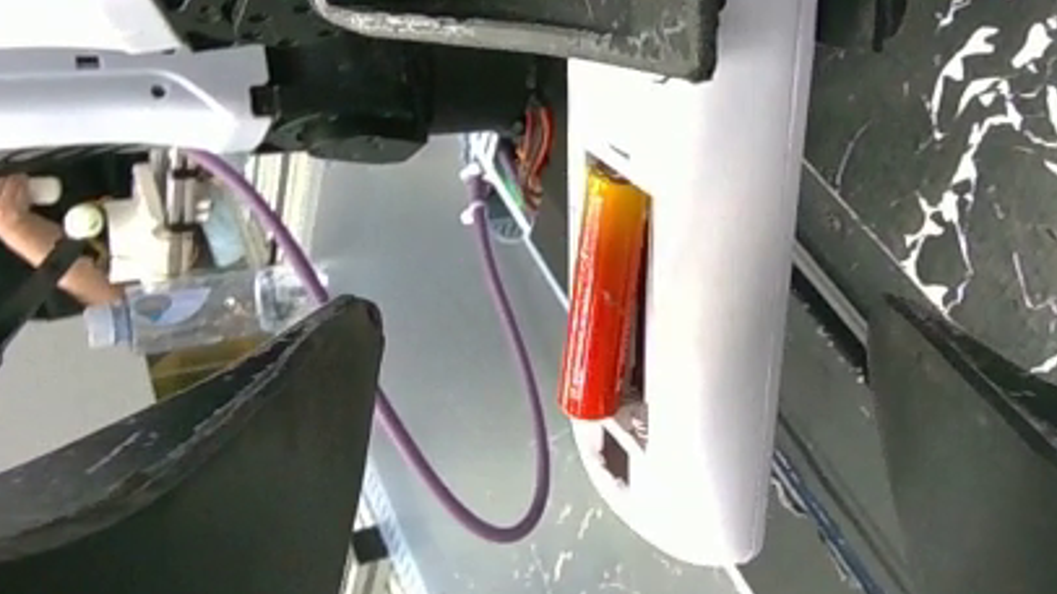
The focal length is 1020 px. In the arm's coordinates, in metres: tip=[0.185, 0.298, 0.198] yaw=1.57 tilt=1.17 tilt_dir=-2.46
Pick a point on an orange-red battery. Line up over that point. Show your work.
Orange-red battery: pixel (615, 212)
Going straight down, the gripper lands at: (651, 315)
Offset right in the picture ~ -0.003 m
Offset up in the picture ~ 0.016 m
Picture right, in the arm's axes = (cos(yaw), sin(yaw)) = (cos(1.57), sin(1.57)) = (0.001, 1.000)
Picture up, in the arm's axes = (-sin(yaw), cos(yaw)) = (-1.000, 0.001)
Move = offset right * picture right + offset up * picture up = -0.003 * (0.001, 1.000) + 0.016 * (-1.000, 0.001) = (-0.016, -0.003) m
New position = tip + move = (0.185, 0.298) + (-0.016, -0.003) = (0.169, 0.295) m
Length of the move = sqrt((-0.016)**2 + (-0.003)**2) = 0.016 m
Already lined up (within 0.02 m)? 0.016 < 0.02, so yes
